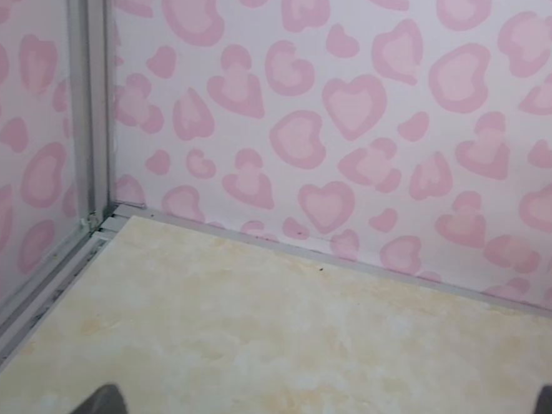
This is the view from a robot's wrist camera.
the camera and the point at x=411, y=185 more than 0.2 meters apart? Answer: Yes.
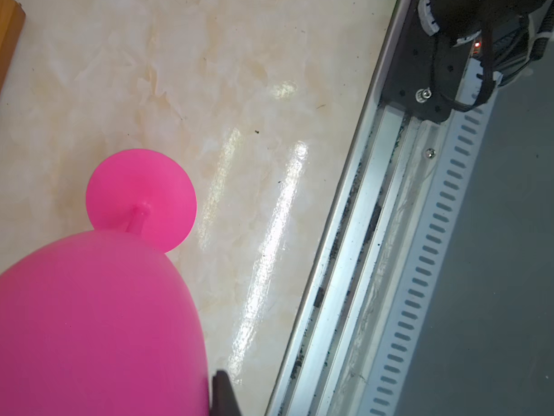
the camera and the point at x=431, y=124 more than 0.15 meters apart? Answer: Yes.
